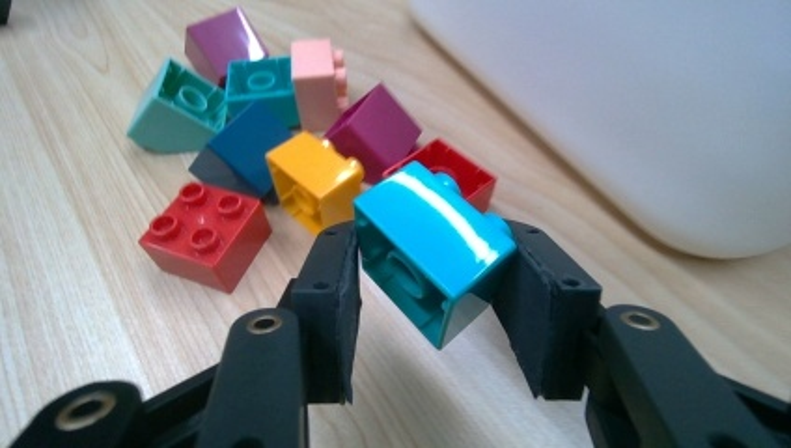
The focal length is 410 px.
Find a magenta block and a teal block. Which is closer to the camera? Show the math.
Magenta block: at (222, 42), depth ≈ 21.1 cm
Teal block: at (181, 109), depth ≈ 18.4 cm
Depths: 18.4 < 21.1
Answer: teal block
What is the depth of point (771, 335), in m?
0.14
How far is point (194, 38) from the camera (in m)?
0.20
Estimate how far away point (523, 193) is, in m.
0.18
